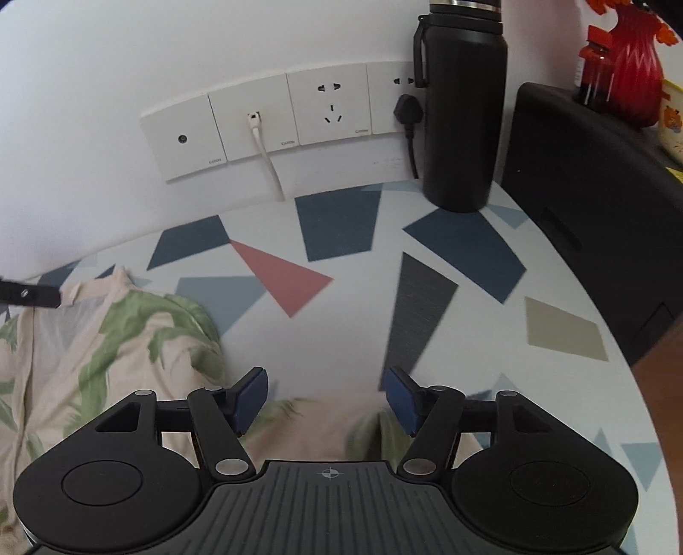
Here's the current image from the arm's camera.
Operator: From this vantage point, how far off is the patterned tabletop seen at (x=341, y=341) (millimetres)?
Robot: about 240 mm
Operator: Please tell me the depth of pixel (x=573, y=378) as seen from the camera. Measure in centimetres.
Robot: about 18.7 cm
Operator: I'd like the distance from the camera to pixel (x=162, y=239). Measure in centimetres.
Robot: about 36.4 cm
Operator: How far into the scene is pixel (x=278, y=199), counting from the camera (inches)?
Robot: about 14.9 in
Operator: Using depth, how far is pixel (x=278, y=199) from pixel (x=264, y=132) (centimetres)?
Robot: about 8.8 cm
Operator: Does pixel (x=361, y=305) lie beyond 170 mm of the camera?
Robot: yes
